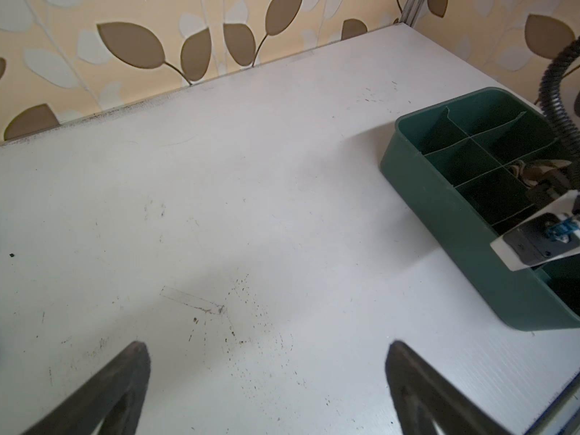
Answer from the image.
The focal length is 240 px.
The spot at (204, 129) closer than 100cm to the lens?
Yep.
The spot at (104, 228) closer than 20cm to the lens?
Nope.
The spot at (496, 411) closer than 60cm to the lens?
Yep.
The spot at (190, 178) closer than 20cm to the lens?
Nope.
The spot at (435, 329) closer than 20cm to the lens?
Nope.
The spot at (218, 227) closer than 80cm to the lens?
Yep.
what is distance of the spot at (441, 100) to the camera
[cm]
Roughly 55.9cm.
